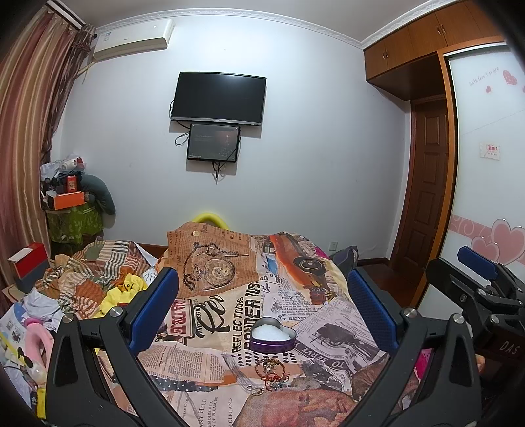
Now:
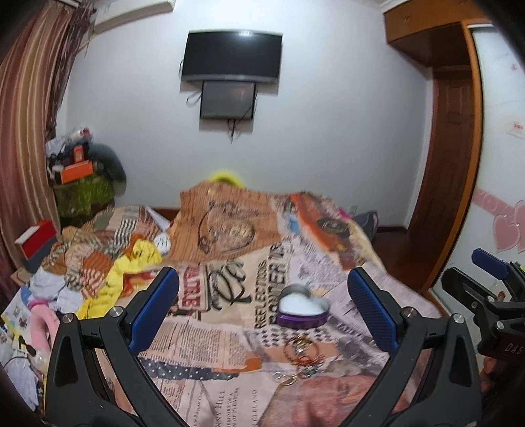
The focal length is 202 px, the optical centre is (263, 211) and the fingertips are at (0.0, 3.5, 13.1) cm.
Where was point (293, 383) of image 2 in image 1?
[262, 394]
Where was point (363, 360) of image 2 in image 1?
[324, 378]
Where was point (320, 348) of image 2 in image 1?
[286, 368]
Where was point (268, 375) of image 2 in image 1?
[241, 388]
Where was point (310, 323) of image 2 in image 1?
[279, 348]
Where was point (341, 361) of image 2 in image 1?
[304, 378]
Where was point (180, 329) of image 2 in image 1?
[169, 351]
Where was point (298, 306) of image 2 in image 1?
[269, 334]
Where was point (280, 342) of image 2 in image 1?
[252, 363]
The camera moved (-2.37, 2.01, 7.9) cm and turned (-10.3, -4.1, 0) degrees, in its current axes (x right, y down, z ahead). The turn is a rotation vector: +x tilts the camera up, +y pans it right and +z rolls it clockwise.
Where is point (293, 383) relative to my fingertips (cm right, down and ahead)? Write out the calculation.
In image 1: (262, 394)
Lens distortion: too large to triangulate
Estimated depth ≈ 19.6 cm
Right of the camera ≈ 4.1 cm
Down from the camera ≈ 23.3 cm
From the fingertips = (right, down, depth) − fingertips = (4.1, 23.3, 19.6) − (0.0, 3.5, 13.1) = (4.1, 19.8, 6.5) cm
Would the fingertips close on that exact spot? no
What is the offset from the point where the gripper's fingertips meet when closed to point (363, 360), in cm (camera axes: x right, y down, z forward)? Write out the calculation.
In image 1: (324, 378)
Lens distortion: too large to triangulate
Estimated depth ≈ 21.1 cm
Right of the camera ≈ 15.0 cm
Down from the camera ≈ 22.2 cm
From the fingertips = (right, down, depth) − fingertips = (15.0, 22.2, 21.1) − (0.0, 3.5, 13.1) = (15.0, 18.7, 8.0) cm
Would the fingertips close on that exact spot? no
